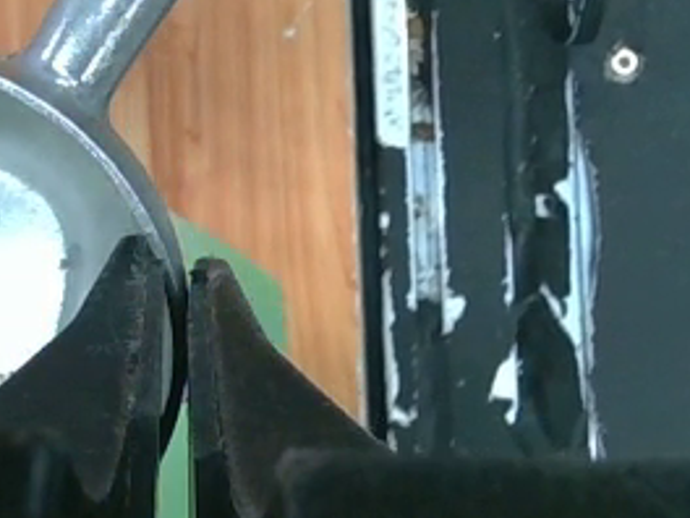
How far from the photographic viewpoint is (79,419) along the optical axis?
0.084 meters

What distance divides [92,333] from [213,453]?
1.29 inches

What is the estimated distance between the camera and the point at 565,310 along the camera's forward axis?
332 mm

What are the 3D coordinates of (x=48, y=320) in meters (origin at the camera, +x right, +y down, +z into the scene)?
(-0.047, 0.010, 0.158)

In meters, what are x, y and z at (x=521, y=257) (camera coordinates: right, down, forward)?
(0.054, -0.001, 0.334)

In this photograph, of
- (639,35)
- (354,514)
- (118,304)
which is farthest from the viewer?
(639,35)

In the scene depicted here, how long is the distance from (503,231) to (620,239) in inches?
1.36

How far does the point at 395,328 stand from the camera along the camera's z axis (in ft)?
1.118

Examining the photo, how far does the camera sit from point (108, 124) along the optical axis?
0.136 meters

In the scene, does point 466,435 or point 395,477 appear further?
point 466,435

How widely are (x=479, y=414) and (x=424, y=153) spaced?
0.084 m

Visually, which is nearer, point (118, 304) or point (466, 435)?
point (118, 304)

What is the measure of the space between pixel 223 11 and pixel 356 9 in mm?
45

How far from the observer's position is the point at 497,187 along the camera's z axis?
0.334 metres

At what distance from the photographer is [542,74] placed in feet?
1.076

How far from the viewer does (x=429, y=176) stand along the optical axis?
1.104ft

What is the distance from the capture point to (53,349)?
0.328 ft

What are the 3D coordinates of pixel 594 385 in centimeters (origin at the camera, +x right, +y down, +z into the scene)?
(7.4, 3.7, 33.1)

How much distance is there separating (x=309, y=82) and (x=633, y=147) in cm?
10.2

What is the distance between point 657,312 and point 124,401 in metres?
0.263

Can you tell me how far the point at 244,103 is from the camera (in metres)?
0.340

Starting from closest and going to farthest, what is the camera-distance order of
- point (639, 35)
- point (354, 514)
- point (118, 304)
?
point (354, 514)
point (118, 304)
point (639, 35)

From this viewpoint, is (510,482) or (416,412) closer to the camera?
(510,482)
